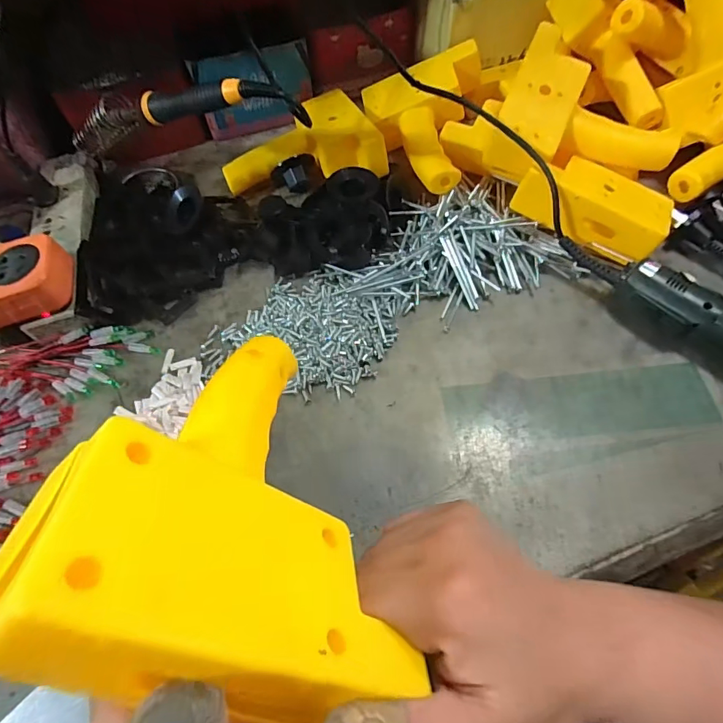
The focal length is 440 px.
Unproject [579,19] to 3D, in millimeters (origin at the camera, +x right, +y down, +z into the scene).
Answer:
(214, -335, 436)

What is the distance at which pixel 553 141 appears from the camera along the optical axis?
38.1 centimetres

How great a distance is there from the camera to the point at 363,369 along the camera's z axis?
365mm

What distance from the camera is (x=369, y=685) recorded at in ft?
0.442

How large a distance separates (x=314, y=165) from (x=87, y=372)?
0.292m

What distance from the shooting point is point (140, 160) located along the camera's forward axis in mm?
491

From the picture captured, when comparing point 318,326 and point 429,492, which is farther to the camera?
point 318,326

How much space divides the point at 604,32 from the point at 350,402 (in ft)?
1.435

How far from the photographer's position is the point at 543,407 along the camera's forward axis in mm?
347

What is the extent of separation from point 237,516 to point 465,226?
1.139ft

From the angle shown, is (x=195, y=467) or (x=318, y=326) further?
(x=318, y=326)

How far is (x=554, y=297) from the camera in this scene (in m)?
0.399

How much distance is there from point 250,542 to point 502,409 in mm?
249

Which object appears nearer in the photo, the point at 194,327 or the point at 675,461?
the point at 675,461

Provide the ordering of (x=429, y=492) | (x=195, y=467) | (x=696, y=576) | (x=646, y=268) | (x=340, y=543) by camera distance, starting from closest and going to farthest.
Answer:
(x=195, y=467) < (x=340, y=543) < (x=429, y=492) < (x=646, y=268) < (x=696, y=576)

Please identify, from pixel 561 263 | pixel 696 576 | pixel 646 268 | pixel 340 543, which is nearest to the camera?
pixel 340 543

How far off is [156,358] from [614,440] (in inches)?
14.72

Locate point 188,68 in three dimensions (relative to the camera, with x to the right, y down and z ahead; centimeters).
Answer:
(-17.8, -30.1, 45.6)

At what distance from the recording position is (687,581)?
896 millimetres

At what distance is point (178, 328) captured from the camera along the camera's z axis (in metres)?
0.399

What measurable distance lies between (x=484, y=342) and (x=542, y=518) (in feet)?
0.473

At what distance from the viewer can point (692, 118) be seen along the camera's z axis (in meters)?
0.416

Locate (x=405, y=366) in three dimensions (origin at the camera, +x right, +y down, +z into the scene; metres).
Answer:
(0.037, 0.004, 0.372)
